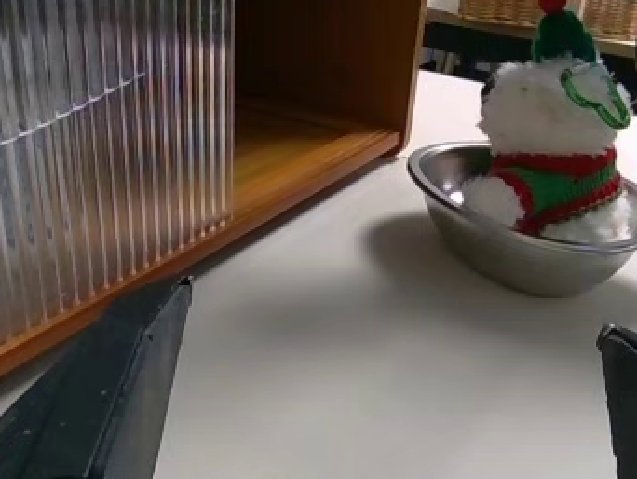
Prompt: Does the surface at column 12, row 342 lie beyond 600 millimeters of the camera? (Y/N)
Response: N

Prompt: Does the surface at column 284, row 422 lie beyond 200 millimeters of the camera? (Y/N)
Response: Y

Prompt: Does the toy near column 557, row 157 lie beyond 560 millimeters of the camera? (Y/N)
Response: N

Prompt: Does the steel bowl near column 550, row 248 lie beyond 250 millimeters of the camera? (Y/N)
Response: Y

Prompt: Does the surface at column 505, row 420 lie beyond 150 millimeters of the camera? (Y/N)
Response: Y

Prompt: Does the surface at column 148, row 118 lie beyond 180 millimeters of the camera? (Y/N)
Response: Y

